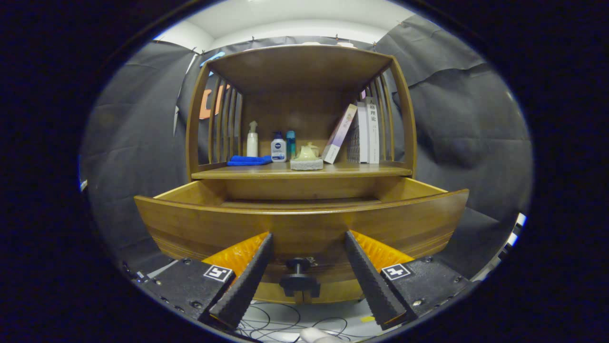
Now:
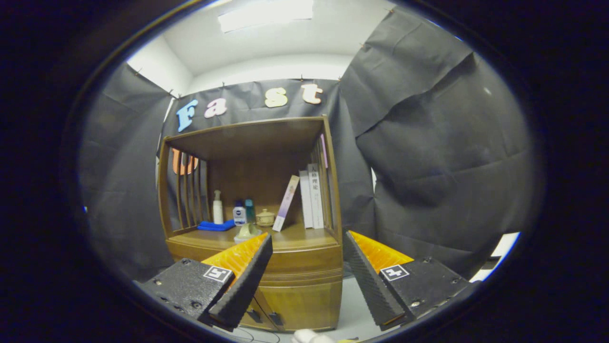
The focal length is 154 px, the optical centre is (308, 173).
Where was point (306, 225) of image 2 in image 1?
[361, 158]
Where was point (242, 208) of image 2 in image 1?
[283, 141]
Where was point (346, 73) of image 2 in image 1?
[382, 39]
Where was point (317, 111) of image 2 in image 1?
hidden
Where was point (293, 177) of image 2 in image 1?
[351, 106]
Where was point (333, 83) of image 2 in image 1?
[369, 46]
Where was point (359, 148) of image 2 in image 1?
[397, 104]
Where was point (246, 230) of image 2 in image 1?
[307, 150]
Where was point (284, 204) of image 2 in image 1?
[340, 131]
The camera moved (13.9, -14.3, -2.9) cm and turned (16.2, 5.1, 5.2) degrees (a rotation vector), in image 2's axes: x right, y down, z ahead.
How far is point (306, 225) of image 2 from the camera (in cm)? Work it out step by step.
In image 1: (361, 158)
Lens distortion: too large to triangulate
Depth ≈ 52.9 cm
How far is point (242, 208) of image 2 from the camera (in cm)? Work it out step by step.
In image 1: (283, 141)
Lens distortion: too large to triangulate
Depth ≈ 62.9 cm
